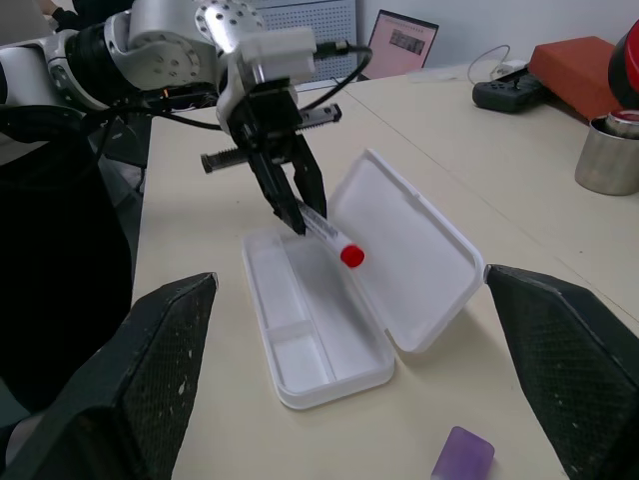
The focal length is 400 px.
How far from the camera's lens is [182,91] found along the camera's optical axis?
1.101ft

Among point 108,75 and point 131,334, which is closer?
point 131,334

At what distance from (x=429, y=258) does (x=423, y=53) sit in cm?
94.6

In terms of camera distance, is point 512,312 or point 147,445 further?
point 512,312

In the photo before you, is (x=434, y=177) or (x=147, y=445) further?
(x=434, y=177)

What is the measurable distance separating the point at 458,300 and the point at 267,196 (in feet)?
0.500

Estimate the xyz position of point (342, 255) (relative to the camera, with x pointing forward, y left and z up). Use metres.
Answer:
(0.257, -0.018, -0.010)

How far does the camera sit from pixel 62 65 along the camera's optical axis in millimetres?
309

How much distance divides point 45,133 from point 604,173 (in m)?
0.563

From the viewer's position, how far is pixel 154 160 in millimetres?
615

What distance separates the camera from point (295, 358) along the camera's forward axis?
29.4 cm

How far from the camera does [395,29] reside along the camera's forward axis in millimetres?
1156

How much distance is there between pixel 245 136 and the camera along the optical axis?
281 mm

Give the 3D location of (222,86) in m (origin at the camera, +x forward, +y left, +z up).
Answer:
(0.307, 0.072, 0.120)

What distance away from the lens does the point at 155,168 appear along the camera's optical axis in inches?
23.18

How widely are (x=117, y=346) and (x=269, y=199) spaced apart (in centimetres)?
23.7

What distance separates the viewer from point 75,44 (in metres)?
0.305

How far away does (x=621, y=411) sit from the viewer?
0.197 ft

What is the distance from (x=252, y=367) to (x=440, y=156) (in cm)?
39.9

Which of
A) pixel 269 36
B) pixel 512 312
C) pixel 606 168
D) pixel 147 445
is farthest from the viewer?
pixel 606 168

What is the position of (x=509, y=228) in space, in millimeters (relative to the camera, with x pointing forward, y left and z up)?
(413, -205, 13)

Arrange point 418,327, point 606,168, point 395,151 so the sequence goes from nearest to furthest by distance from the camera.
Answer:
point 418,327 → point 606,168 → point 395,151

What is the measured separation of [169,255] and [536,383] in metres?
0.383
